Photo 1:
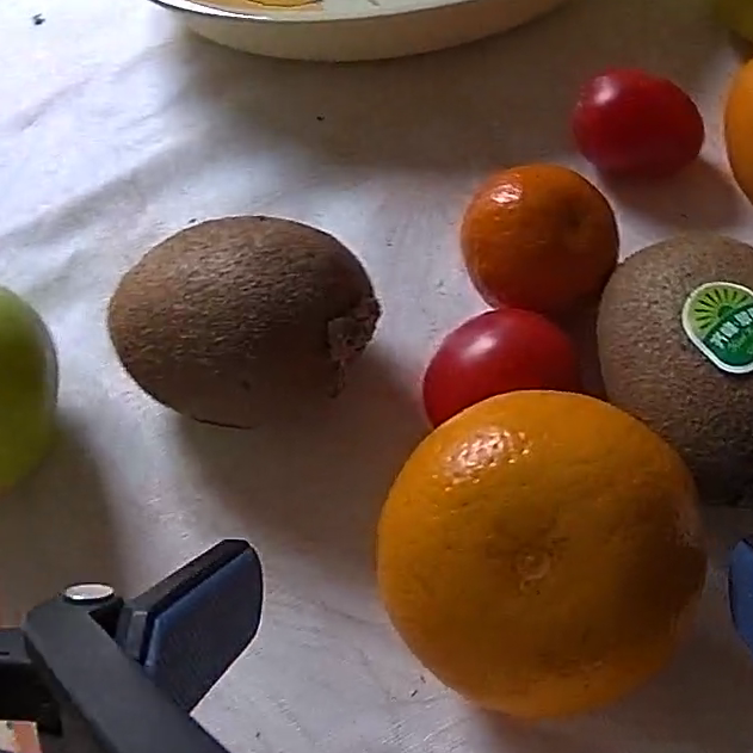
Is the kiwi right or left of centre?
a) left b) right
a

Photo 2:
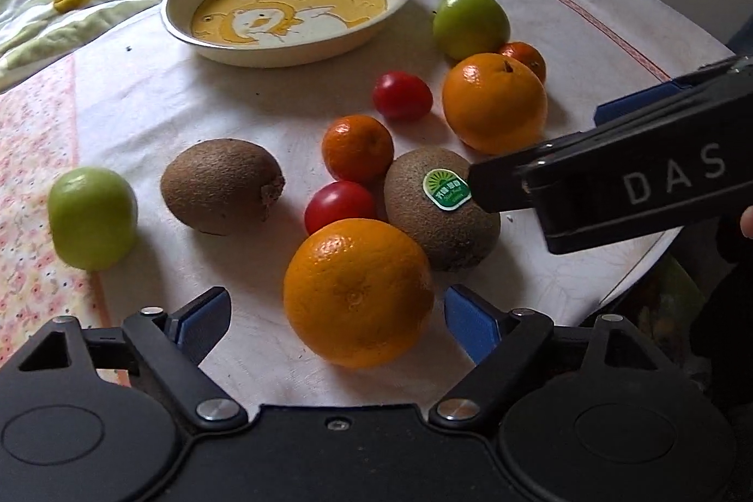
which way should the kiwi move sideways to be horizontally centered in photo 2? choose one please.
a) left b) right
b

